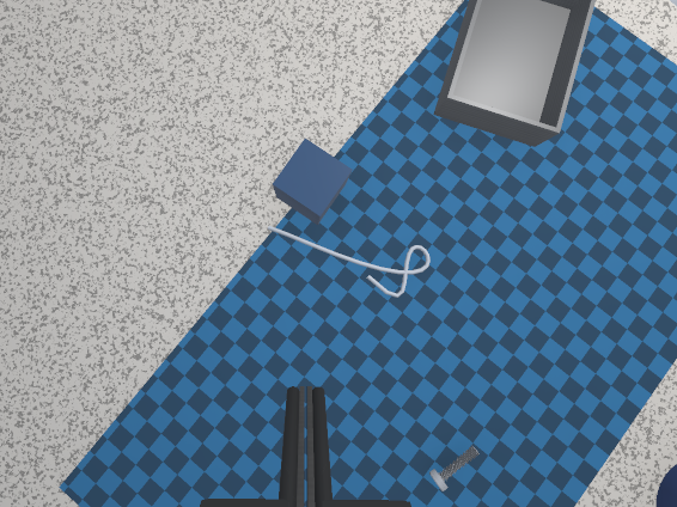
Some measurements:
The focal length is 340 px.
* **fingertips to the tray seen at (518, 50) along approach axis:** 288 mm
* **end effector aim correction toward the tray:** 198 mm right, then 152 mm up
* **hand move to the bolt:** 120 mm right, then 186 mm down, then 148 mm forward
* **the cube vert. offset from the gripper's centerline, wrist cam:** 40 mm up
* **depth to the cube:** 264 mm
* **Cam view up-or-down from the gripper axis for point (113, 111):** up
* **side shift to align with the cube:** 4 mm right
* **lateral gap from the jaws to point (257, 207):** 44 mm left
